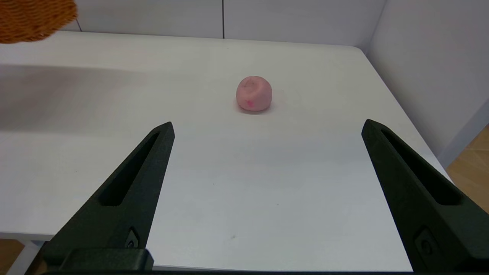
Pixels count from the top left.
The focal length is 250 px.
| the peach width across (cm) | 6.0 |
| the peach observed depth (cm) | 40.4 |
